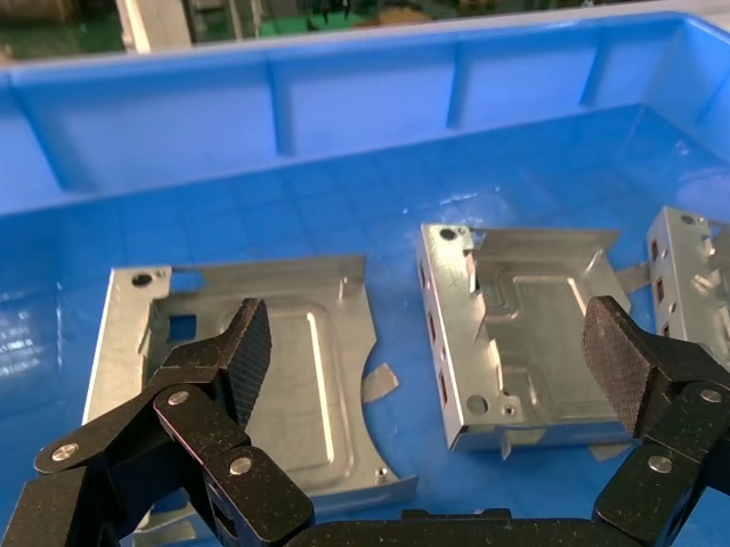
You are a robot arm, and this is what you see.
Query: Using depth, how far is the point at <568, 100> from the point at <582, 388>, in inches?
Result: Around 10.1 inches, point to point.
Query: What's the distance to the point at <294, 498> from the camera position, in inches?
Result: That's 3.1 inches.
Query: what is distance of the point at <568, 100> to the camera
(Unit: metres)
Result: I'd estimate 0.392 metres.
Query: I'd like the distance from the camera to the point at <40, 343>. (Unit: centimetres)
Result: Roughly 23.9 centimetres.
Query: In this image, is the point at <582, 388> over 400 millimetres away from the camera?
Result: no
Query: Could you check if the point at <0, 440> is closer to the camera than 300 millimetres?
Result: yes
